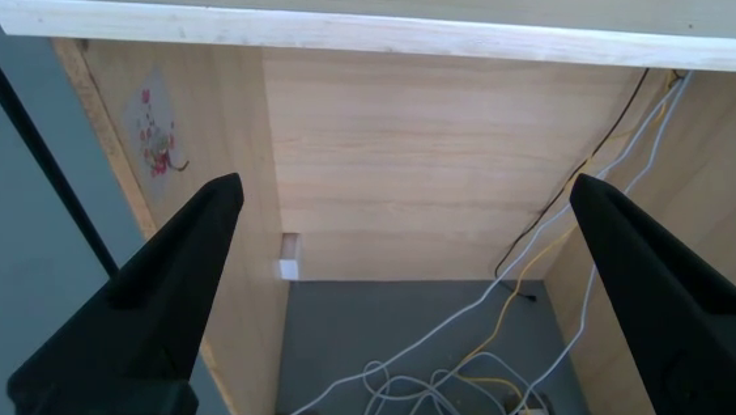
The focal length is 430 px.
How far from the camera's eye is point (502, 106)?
822mm

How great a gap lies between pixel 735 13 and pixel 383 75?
0.570 meters

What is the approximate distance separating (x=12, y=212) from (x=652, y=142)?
1615mm

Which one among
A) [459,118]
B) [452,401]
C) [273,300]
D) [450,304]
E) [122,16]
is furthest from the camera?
[450,304]

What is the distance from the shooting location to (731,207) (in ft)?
2.229

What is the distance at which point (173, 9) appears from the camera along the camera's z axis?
20.7 centimetres

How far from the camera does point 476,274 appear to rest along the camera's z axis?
1211 mm

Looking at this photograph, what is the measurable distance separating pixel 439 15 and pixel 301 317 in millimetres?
1011

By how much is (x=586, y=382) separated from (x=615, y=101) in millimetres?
679

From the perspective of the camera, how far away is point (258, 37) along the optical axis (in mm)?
215

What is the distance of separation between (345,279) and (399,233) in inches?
9.09

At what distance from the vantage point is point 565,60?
0.230 meters

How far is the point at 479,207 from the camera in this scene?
1.018 metres

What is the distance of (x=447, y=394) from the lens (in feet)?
3.394

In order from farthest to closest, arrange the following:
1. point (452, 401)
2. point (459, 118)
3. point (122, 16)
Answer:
1. point (452, 401)
2. point (459, 118)
3. point (122, 16)

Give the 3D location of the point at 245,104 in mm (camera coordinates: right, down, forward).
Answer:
(-176, -147, 629)

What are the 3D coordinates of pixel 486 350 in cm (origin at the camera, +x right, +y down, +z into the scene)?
(30.8, 36.9, 110.0)

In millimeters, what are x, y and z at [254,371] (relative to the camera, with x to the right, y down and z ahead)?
(-189, 276, 730)

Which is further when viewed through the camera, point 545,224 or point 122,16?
point 545,224

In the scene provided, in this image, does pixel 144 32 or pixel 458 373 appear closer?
pixel 144 32

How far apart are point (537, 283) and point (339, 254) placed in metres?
0.581

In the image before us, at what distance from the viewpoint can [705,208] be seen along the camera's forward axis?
0.724 meters

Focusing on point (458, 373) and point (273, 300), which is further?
point (458, 373)
